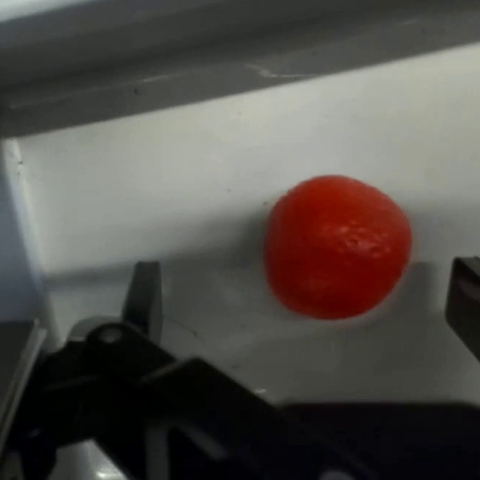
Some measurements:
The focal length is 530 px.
(1) Given a 8.8 cm finger opening, is the red ball narrow enough? Answer yes or no.
Solution: yes
(2) The red ball stays put; if you carried the sink at (x=160, y=153) there, would you move it right or left across the image?
Solution: right
(3) For reaching the red ball, does the sink at (x=160, y=153) go up or down in the picture?
Solution: down
